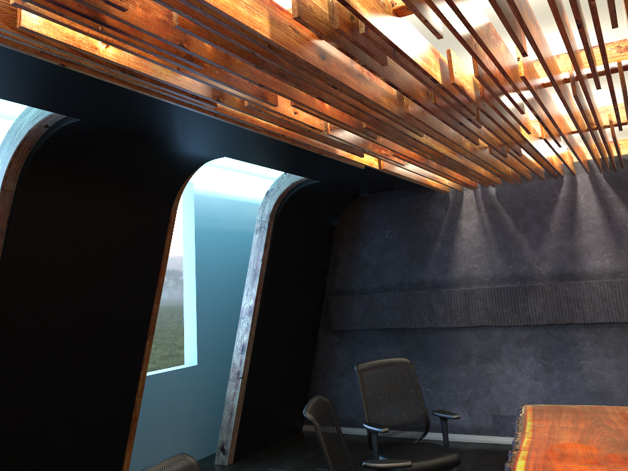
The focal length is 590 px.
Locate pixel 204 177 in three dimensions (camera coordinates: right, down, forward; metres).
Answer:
(-1.46, -0.77, 7.77)

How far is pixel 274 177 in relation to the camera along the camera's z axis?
8.98m

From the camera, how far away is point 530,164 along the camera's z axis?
610 centimetres

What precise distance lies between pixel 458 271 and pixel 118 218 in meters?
4.29

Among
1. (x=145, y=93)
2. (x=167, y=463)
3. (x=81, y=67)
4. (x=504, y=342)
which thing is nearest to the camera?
(x=167, y=463)

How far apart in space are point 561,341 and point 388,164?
3.02 meters

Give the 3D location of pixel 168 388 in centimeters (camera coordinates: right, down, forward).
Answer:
(-164, 171, 692)

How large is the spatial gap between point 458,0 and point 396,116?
4.88 feet

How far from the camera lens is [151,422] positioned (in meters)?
6.66

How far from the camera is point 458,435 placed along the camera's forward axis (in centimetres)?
737

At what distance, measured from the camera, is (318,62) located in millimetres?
2825

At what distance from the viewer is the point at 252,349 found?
7.01m

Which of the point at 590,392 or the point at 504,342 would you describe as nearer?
the point at 590,392

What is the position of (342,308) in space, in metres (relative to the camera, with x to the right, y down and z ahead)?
(0.38, 0.97, 8.17)

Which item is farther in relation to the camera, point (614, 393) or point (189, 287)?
point (189, 287)

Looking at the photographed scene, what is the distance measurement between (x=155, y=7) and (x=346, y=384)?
6556 millimetres

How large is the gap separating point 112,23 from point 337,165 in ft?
12.4

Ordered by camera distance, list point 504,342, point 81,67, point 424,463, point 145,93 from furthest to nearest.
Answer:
point 504,342 → point 424,463 → point 145,93 → point 81,67

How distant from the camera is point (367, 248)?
8.04 m

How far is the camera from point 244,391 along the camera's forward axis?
23.0ft

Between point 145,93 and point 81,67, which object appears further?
point 145,93

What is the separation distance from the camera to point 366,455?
7.03 metres

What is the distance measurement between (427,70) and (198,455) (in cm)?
580
